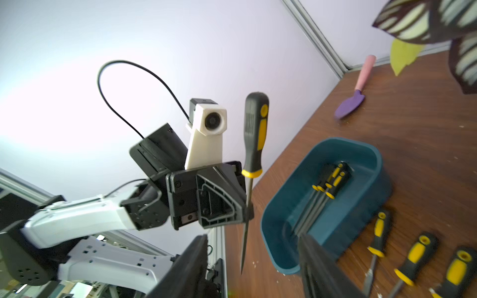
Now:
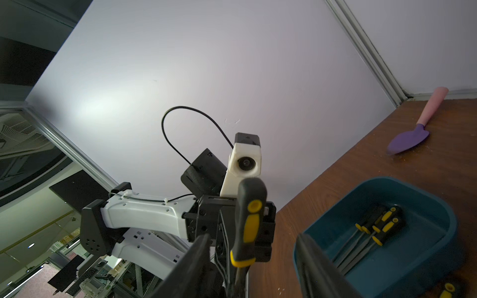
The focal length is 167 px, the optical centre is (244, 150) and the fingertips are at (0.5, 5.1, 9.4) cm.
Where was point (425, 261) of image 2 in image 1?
[361, 199]
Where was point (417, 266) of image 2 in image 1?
[356, 204]
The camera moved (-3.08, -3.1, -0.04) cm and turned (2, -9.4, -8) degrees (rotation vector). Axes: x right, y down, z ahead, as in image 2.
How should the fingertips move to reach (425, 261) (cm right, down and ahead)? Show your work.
Same point in image 1: (361, 199)
Lens distortion: small, but non-square pixels can throw off triangulation
Estimated depth ≈ 20.8 cm
Right of the camera ≈ 22.6 cm
Down from the camera ≈ 13.1 cm
From the fingertips = (right, down, depth) - fingertips = (22.6, 13.1, 20.8) - (0.5, 5.1, 9.4) = (22.1, 8.0, 11.4) cm
Between the fingers? no
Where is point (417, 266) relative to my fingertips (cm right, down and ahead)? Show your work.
Same point in image 1: (356, 204)
Lens distortion: small, but non-square pixels can throw off triangulation
Estimated depth ≈ 20.9 cm
Right of the camera ≈ 21.8 cm
Down from the camera ≈ 13.7 cm
From the fingertips = (right, down, depth) - fingertips = (21.8, 13.7, 20.9) - (0.5, 5.1, 9.4) = (21.3, 8.6, 11.5) cm
Between the fingers? no
